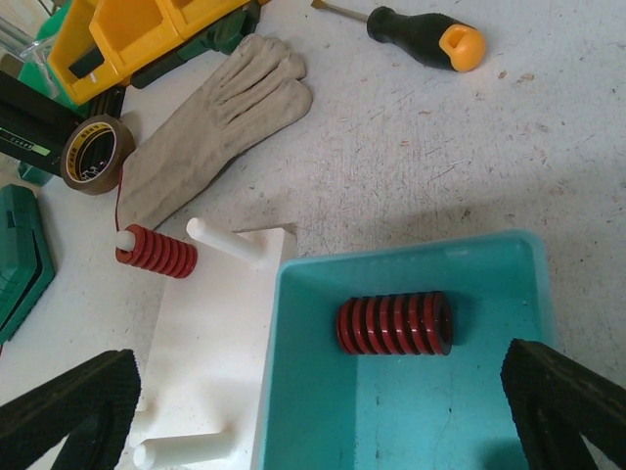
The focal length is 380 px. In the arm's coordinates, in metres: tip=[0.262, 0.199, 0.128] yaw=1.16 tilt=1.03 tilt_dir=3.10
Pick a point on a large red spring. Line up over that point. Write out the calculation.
Large red spring: at (392, 323)
Where the gripper would land: (442, 389)
Gap right in the image ≈ -0.013 m
Gap up in the image ≈ 0.029 m
Image right, in the arm's axes = (cos(yaw), sin(yaw)) = (cos(1.16), sin(1.16)) = (0.399, 0.917)
Image up, in the arm's axes = (-sin(yaw), cos(yaw)) = (-0.917, 0.399)
Move = gap right · image right + gap up · image up = -0.013 · (0.399, 0.917) + 0.029 · (-0.917, 0.399) = (-0.032, 0.000) m
Target = tip + move = (0.262, 0.199) + (-0.032, 0.000) = (0.230, 0.199) m
Distance to move = √((-0.032)² + 0.000²) = 0.032 m
Lined up to begin with (within 0.02 m)? 0.032 ≥ 0.02, so no
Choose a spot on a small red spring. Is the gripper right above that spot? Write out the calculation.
Small red spring: at (159, 254)
Where the gripper would land: (442, 389)
Gap right in the image ≈ -0.175 m
Gap up in the image ≈ 0.095 m
Image right, in the arm's axes = (cos(yaw), sin(yaw)) = (cos(1.16), sin(1.16)) = (0.399, 0.917)
Image up, in the arm's axes = (-sin(yaw), cos(yaw)) = (-0.917, 0.399)
Move = gap right · image right + gap up · image up = -0.175 · (0.399, 0.917) + 0.095 · (-0.917, 0.399) = (-0.157, -0.123) m
Target = tip + move = (0.262, 0.199) + (-0.157, -0.123) = (0.105, 0.076) m
Distance to move = √((-0.157)² + (-0.123)²) = 0.199 m
Lined up (within 0.02 m)? 0.199 ≥ 0.02, so no
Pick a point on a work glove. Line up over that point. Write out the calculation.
Work glove: at (252, 97)
Where the gripper would land: (442, 389)
Gap right in the image ≈ -0.119 m
Gap up in the image ≈ 0.236 m
Image right, in the arm's axes = (cos(yaw), sin(yaw)) = (cos(1.16), sin(1.16)) = (0.399, 0.917)
Image up, in the arm's axes = (-sin(yaw), cos(yaw)) = (-0.917, 0.399)
Move = gap right · image right + gap up · image up = -0.119 · (0.399, 0.917) + 0.236 · (-0.917, 0.399) = (-0.264, -0.015) m
Target = tip + move = (0.262, 0.199) + (-0.264, -0.015) = (-0.002, 0.184) m
Distance to move = √((-0.264)² + (-0.015)²) = 0.264 m
Lined up to begin with (within 0.02 m)? 0.264 ≥ 0.02, so no
